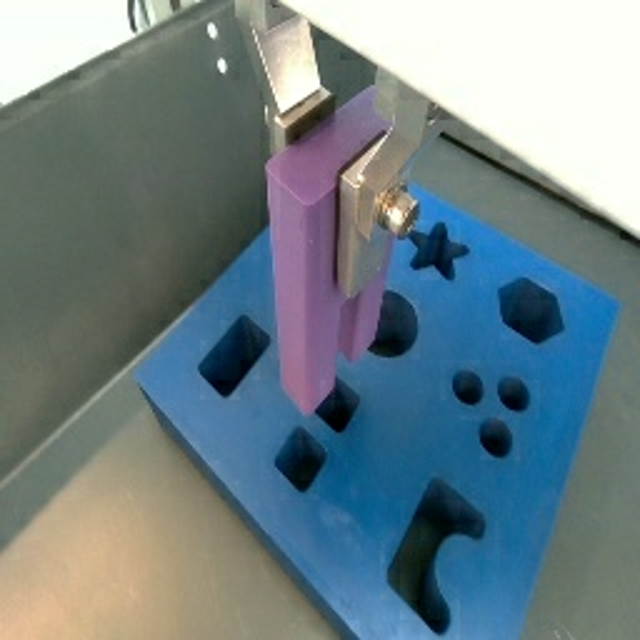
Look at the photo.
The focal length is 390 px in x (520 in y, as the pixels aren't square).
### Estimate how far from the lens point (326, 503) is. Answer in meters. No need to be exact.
0.20 m

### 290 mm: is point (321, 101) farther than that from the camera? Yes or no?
no

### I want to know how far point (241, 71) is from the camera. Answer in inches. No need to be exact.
12 in

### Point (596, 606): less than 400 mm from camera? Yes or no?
yes

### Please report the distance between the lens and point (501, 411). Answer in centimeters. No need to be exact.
22 cm

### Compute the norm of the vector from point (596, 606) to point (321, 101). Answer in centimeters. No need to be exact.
26 cm

